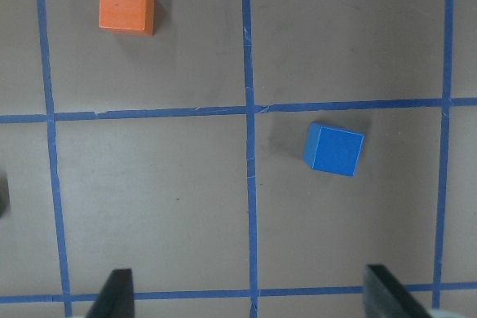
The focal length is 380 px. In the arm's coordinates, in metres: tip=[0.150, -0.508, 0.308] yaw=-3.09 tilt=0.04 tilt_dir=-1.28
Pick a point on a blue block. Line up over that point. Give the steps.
Blue block: at (333, 148)
Spot straight below the gripper: (231, 168)
Error right in the image: about 0.112 m
Error up in the image: about 0.026 m
Image right, in the arm's axes = (cos(yaw), sin(yaw)) = (cos(-3.09), sin(-3.09)) = (-0.999, -0.052)
Image up, in the arm's axes = (-sin(yaw), cos(yaw)) = (0.052, -0.999)
Move = error right * image right + error up * image up = 0.112 * (-0.999, -0.052) + 0.026 * (0.052, -0.999) = (-0.111, -0.032) m
Goal = tip + move = (0.150, -0.508) + (-0.111, -0.032) = (0.039, -0.540) m
Length of the move = sqrt((-0.111)^2 + (-0.032)^2) = 0.116 m
Lined up to begin with (within 0.02 m)? 0.116 >= 0.02, so no
